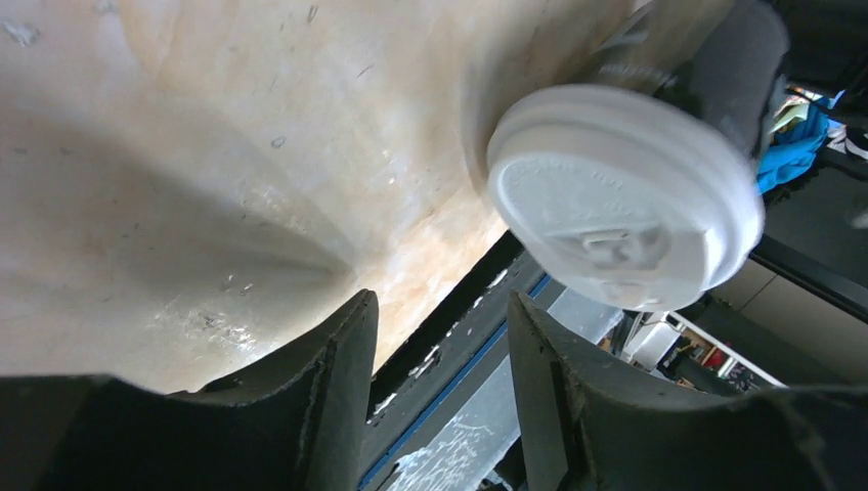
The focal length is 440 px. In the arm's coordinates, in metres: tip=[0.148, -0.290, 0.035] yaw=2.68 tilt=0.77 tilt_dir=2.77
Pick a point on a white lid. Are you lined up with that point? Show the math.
White lid: at (624, 194)
Going straight down, the gripper lands at: (389, 258)
Offset right in the picture ≈ 0.038 m
Offset up in the picture ≈ 0.045 m
Picture right, in the arm's axes = (cos(yaw), sin(yaw)) = (cos(2.68), sin(2.68)) = (-0.895, 0.445)
Picture up, in the arm's axes = (-sin(yaw), cos(yaw)) = (-0.445, -0.895)
Move = offset right * picture right + offset up * picture up = 0.038 * (-0.895, 0.445) + 0.045 * (-0.445, -0.895) = (-0.054, -0.023) m
Target = tip + move = (0.148, -0.290) + (-0.054, -0.023) = (0.094, -0.313) m
Length of the move = sqrt((-0.054)^2 + (-0.023)^2) = 0.059 m
Lined up (within 0.02 m)? 0.059 >= 0.02, so no
